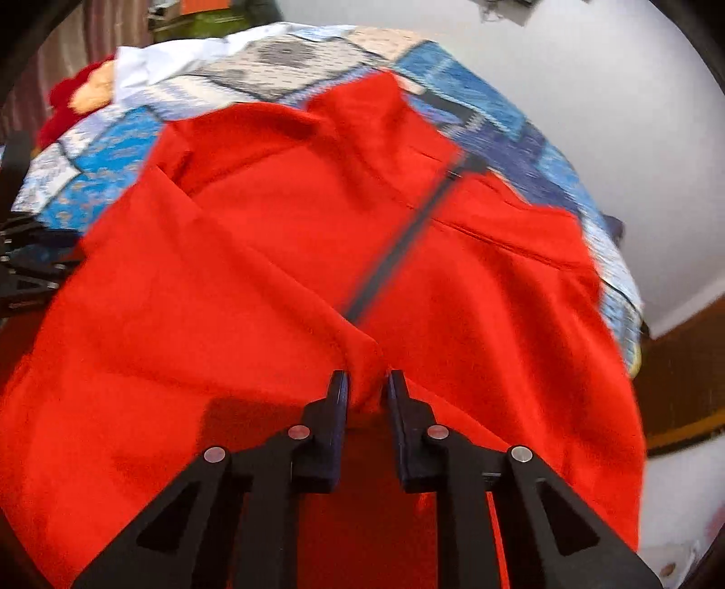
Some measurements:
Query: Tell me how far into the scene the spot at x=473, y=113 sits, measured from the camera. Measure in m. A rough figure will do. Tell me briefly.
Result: The distance from the camera to the spot at x=473, y=113 is 0.36 meters.
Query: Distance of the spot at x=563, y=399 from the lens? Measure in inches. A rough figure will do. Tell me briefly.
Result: The distance between the lens and the spot at x=563, y=399 is 5 inches.
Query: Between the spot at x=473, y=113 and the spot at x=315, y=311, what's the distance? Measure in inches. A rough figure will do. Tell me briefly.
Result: The spot at x=473, y=113 and the spot at x=315, y=311 sit about 18 inches from each other.
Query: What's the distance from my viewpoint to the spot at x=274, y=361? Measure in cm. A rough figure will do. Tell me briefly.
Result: The spot at x=274, y=361 lies at roughly 11 centimeters from the camera.
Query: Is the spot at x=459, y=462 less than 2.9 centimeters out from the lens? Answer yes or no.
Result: no
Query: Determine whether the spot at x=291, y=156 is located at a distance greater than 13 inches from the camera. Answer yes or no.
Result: no
